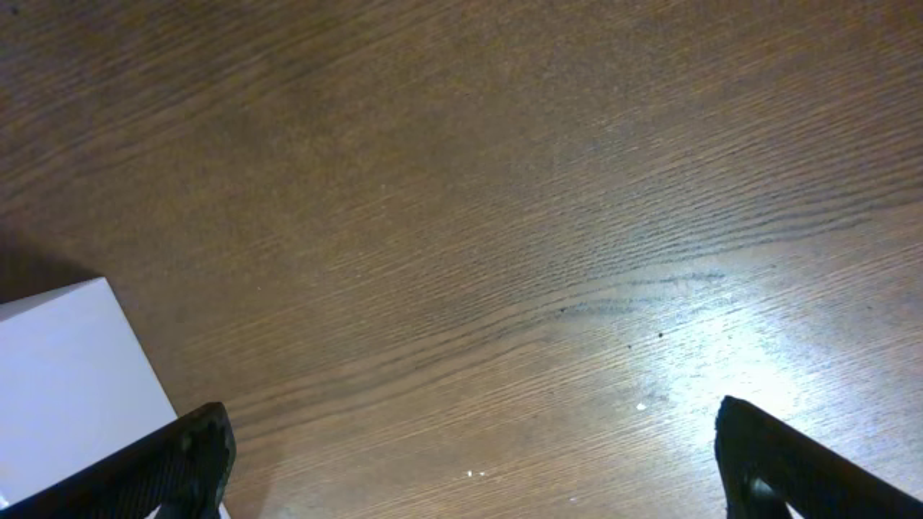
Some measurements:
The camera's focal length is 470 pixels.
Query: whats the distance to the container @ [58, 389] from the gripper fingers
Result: 0.20 metres
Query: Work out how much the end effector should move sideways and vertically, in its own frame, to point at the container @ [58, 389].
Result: 0.17 metres to the left, 0.06 metres down
